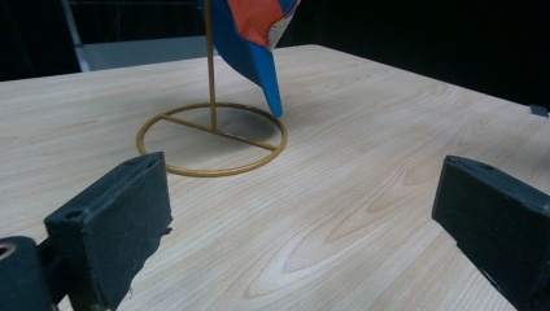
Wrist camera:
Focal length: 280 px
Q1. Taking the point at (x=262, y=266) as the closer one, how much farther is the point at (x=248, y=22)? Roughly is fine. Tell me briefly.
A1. The depth of the point at (x=248, y=22) exceeds that of the point at (x=262, y=266) by 4 centimetres.

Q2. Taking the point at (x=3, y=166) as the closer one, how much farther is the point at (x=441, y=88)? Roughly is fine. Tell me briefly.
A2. The depth of the point at (x=441, y=88) exceeds that of the point at (x=3, y=166) by 26 centimetres.

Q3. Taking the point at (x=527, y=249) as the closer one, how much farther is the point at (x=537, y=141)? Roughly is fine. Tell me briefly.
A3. The depth of the point at (x=537, y=141) exceeds that of the point at (x=527, y=249) by 29 centimetres.

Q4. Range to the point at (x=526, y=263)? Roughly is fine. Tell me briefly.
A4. The point at (x=526, y=263) lies at roughly 6 centimetres from the camera.

